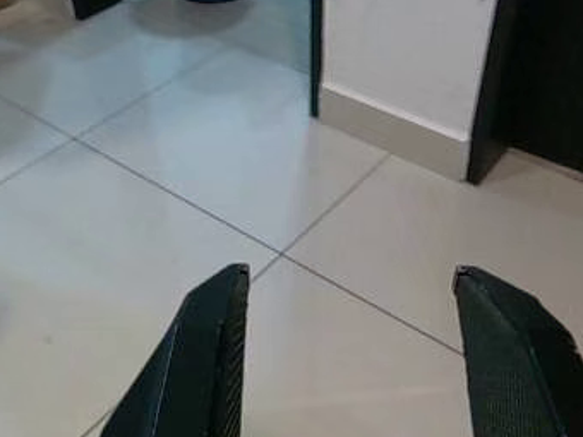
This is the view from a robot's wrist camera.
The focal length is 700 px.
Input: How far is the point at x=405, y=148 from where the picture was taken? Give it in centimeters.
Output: Approximately 118.9 cm.
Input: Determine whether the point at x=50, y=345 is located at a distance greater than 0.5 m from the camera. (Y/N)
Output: Y
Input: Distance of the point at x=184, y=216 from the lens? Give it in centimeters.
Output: Around 112.9 cm.
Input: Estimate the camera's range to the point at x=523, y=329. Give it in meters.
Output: It's 0.085 m away.
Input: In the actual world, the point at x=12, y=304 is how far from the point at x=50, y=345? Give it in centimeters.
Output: Looks like 10.7 cm.
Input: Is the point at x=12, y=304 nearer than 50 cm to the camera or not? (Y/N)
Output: N
